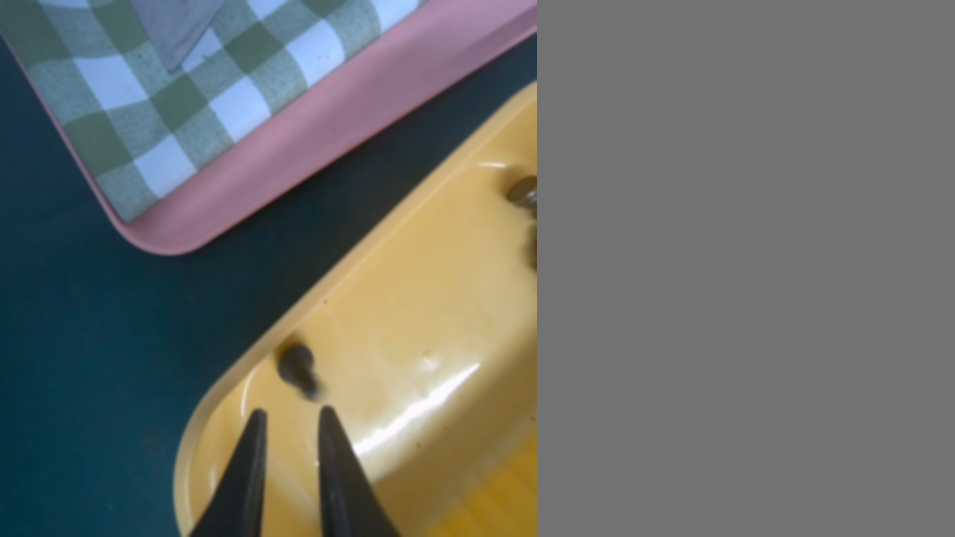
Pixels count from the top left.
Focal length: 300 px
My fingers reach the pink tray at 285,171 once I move 3 millimeters to the left, 56 millimeters up and 103 millimeters forward.
